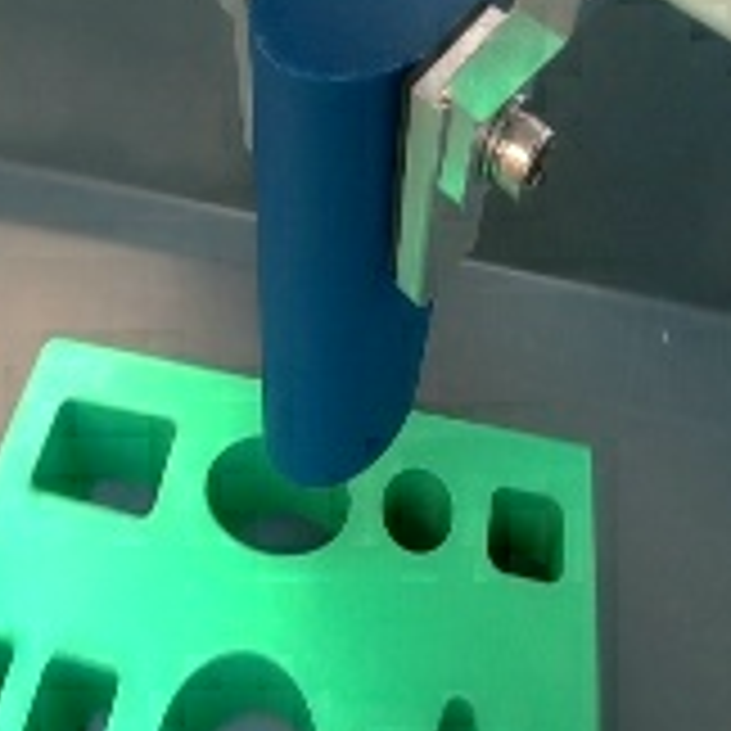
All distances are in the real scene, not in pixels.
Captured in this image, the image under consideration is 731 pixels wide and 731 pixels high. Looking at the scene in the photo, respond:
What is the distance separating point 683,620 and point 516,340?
122 millimetres

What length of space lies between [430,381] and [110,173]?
217 mm

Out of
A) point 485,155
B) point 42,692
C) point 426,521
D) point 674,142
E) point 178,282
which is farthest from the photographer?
point 178,282

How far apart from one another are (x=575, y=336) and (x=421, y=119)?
0.906 ft

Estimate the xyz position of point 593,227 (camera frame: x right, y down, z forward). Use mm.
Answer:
(116, -53, 367)

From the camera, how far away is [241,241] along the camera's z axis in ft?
1.301

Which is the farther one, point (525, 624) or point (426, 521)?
point (426, 521)

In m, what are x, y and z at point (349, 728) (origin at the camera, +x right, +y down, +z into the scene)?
(-0.005, 0.088, 0.230)

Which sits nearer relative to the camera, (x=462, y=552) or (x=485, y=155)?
(x=485, y=155)

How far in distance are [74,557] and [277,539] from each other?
0.088 m

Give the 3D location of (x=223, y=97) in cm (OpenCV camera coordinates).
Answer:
(-7.8, -11.0, 37.6)

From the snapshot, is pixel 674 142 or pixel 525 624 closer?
pixel 525 624

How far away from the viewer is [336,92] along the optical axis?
0.112 m

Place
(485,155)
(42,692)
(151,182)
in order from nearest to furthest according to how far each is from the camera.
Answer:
(485,155) < (42,692) < (151,182)

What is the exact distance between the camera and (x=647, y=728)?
0.923ft

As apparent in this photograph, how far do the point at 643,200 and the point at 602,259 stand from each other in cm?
3.2

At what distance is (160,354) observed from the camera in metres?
0.360

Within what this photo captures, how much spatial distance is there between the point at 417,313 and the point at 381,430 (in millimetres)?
29

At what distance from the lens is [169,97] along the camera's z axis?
0.383m

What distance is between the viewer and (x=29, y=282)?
14.98 inches

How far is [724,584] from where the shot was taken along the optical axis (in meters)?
0.309

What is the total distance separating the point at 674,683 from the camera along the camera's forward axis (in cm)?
29.0

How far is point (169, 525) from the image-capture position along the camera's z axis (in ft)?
0.859
